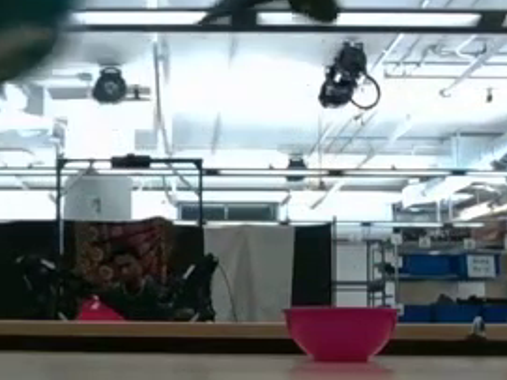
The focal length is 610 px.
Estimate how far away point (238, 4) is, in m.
0.445
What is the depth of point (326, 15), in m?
0.462
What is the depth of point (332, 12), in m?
0.462
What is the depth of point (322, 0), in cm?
45.4
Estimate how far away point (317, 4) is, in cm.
45.3
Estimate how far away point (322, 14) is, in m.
0.459
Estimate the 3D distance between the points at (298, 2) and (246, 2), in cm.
3.9
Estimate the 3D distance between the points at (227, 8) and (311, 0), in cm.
6.3
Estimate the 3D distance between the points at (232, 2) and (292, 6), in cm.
4.5
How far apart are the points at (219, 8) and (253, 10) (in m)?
0.026
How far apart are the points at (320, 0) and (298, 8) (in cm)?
1.8
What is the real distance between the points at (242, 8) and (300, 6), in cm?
4.4
